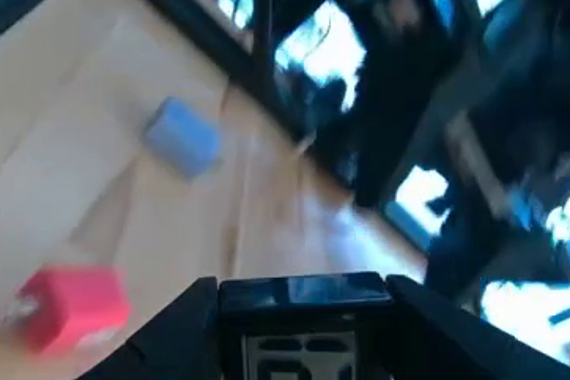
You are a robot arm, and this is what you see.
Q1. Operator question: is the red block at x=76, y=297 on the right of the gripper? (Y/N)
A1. N

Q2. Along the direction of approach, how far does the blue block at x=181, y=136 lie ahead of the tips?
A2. 30.4 centimetres

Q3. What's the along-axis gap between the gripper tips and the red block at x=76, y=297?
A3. 11.0 centimetres

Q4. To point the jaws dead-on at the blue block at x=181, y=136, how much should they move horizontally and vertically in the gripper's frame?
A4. left 7.5 centimetres and down 3.2 centimetres

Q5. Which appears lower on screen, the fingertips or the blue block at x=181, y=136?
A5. the fingertips

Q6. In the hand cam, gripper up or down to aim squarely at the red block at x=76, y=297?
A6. down

